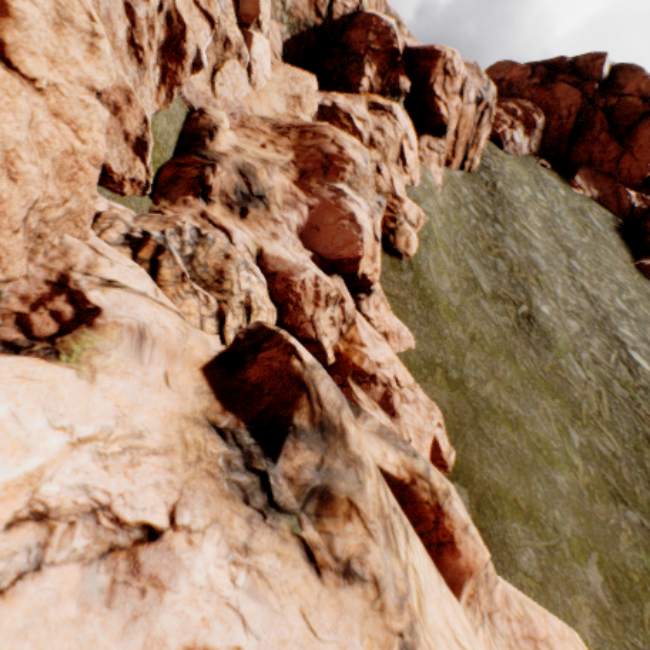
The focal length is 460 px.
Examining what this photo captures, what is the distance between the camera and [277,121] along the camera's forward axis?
16.6 metres

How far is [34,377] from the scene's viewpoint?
19.0 feet

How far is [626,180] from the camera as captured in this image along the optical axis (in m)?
43.2

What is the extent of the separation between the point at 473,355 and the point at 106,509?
55.2ft

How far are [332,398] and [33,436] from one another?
217 inches

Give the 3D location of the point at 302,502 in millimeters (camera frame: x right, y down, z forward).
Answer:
(-404, 2938, 7888)

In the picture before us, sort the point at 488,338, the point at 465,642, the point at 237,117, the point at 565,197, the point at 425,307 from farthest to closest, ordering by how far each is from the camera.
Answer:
the point at 565,197 → the point at 488,338 → the point at 425,307 → the point at 237,117 → the point at 465,642

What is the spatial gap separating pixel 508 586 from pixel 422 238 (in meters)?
13.5

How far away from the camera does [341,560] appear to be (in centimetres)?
745

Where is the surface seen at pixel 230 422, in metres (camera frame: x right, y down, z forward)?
(-1.79, 1.79, 8.53)

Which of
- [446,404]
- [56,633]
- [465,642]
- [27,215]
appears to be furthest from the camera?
[446,404]

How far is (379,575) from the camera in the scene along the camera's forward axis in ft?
24.7

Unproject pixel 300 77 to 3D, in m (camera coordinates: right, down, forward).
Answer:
(-1.15, -11.21, 19.77)

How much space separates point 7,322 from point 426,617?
8294mm

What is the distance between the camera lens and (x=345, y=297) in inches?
548

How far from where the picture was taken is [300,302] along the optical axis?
40.8 ft

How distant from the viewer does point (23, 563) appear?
15.0ft

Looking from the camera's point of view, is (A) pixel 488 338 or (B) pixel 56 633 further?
(A) pixel 488 338

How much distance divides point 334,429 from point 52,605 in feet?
17.9

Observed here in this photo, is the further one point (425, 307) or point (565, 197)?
point (565, 197)

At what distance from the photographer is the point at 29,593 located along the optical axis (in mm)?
4462

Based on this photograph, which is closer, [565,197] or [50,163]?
[50,163]

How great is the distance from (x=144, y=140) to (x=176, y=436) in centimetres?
734
